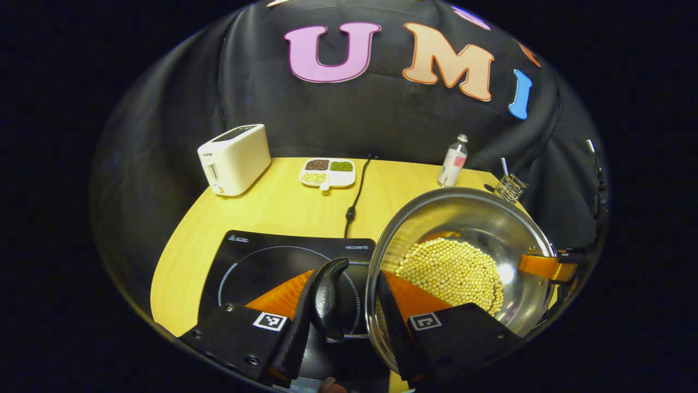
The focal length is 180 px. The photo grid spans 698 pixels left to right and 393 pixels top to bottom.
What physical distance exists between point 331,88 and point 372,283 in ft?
1.904

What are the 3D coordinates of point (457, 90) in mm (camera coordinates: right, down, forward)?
(354, -404, 374)

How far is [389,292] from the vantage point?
0.096m

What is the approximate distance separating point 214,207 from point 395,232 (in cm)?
45.7

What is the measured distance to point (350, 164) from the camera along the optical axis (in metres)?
0.531

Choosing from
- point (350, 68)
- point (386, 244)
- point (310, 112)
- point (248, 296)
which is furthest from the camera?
point (310, 112)

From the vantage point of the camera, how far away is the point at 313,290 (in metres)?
0.100

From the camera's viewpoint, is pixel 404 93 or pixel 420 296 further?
pixel 404 93

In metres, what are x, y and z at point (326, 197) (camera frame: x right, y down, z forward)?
(-0.054, -0.006, 0.416)

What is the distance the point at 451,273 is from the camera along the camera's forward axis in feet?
0.521

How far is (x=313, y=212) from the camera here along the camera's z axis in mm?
373

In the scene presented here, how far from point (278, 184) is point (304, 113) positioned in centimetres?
29.8

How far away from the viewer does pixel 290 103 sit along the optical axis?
487 millimetres

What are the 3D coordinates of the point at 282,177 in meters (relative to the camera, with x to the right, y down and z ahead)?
(-0.198, -0.075, 0.482)

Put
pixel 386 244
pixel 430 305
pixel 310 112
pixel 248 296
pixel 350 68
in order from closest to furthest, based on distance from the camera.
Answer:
pixel 430 305 < pixel 386 244 < pixel 248 296 < pixel 350 68 < pixel 310 112

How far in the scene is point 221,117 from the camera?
46.6 centimetres

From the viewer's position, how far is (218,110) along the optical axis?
17.21 inches

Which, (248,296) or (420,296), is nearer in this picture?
(420,296)

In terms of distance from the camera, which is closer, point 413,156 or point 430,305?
point 430,305

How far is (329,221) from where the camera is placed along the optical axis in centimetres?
35.5

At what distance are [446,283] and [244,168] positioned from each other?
0.493m

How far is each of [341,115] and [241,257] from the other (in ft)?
1.744

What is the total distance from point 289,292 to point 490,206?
243 mm
